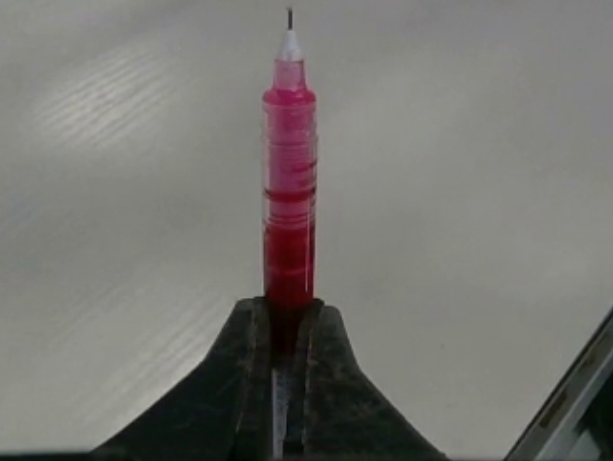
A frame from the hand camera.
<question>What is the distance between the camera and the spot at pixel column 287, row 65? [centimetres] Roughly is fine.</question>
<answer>~13 centimetres</answer>
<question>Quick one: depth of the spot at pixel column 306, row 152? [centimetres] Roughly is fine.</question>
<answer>~13 centimetres</answer>
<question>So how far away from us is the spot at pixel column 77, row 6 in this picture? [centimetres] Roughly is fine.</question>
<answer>~33 centimetres</answer>
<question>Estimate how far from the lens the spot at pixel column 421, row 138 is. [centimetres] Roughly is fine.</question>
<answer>~42 centimetres</answer>
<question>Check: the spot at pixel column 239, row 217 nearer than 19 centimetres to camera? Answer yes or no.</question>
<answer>no</answer>
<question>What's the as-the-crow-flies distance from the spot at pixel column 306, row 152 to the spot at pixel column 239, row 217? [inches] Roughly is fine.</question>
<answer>~9 inches</answer>
